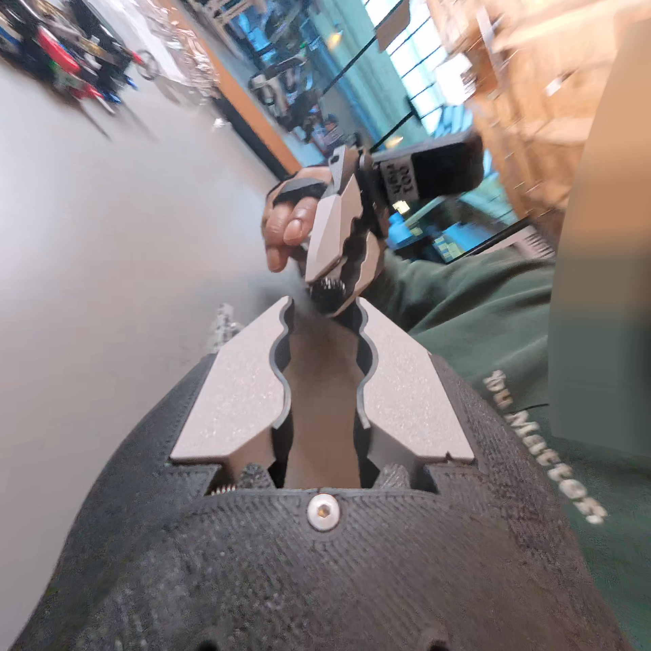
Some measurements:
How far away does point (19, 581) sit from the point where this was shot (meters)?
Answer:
Roughly 0.082 m from the viewpoint.
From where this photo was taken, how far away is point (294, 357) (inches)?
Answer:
It's roughly 10.6 in from the lens.
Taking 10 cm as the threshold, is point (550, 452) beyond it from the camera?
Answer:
yep
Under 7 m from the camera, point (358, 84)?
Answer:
yep
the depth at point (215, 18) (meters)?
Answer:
0.918 m, roughly.
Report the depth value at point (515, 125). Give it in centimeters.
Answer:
It's 421.6 cm away.
